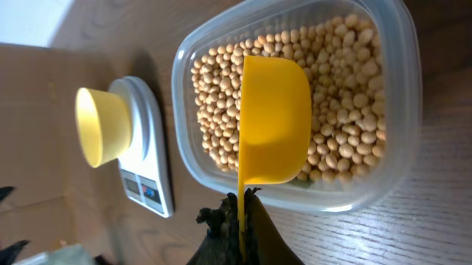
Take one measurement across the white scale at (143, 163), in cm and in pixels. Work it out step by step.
Actual size ≈ 21.9 cm
Opposite edges: (131, 76), (149, 209)
Apparent size = √((149 − 131)² + (209 − 76)²) = 134 px
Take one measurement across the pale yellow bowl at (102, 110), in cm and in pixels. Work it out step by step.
Actual size ≈ 10.0 cm
Opposite edges: (100, 91), (107, 161)
Apparent size = √((107 − 100)² + (161 − 91)²) = 70 px
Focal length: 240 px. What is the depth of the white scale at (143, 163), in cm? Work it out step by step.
Distance from the camera = focal length × actual size / apparent size = 240 × 21.9 / 134 = 39.2 cm
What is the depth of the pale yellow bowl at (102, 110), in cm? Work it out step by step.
Distance from the camera = focal length × actual size / apparent size = 240 × 10.0 / 70 = 34.3 cm
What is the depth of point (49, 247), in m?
0.963
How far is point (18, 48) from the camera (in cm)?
88.3
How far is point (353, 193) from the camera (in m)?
0.113
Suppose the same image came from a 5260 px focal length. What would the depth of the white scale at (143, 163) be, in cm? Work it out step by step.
Distance from the camera = focal length × actual size / apparent size = 5260 × 21.9 / 134 = 859.7 cm
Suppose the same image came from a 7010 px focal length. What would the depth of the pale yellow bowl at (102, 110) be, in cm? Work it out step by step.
Distance from the camera = focal length × actual size / apparent size = 7010 × 10.0 / 70 = 1001.4 cm
